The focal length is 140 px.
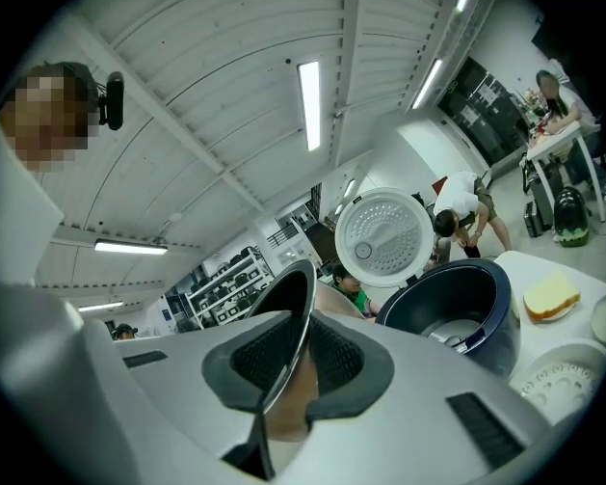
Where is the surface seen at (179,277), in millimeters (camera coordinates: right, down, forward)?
(-3533, 1019, 3389)

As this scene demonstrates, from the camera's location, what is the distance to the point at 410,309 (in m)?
0.299

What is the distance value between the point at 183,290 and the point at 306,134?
6.086 m

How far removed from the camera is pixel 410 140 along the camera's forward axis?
219.4 cm

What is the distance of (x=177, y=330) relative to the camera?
3.882 metres

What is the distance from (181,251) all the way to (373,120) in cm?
505.7

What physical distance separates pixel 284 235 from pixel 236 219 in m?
2.206

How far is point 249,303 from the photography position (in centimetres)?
272.2

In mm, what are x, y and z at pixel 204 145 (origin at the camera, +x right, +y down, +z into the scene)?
(-1165, -1149, 1326)

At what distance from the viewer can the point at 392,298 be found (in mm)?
326

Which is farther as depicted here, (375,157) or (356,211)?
(375,157)

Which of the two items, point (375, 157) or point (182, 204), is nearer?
point (182, 204)

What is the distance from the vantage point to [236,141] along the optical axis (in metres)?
1.549

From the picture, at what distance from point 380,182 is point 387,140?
130.4cm

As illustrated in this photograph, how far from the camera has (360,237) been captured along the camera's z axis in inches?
15.56

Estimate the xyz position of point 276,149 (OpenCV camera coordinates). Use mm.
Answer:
(-432, -1486, 2077)

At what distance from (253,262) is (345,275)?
2.230 metres

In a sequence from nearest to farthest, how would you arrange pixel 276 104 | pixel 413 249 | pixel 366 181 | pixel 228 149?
pixel 413 249 → pixel 276 104 → pixel 228 149 → pixel 366 181

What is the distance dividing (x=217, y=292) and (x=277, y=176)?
284.3cm

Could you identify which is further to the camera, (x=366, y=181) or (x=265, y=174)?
(x=366, y=181)

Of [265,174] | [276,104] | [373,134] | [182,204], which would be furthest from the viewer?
[373,134]

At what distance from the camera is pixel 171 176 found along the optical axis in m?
1.362

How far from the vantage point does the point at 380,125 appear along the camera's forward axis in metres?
2.488
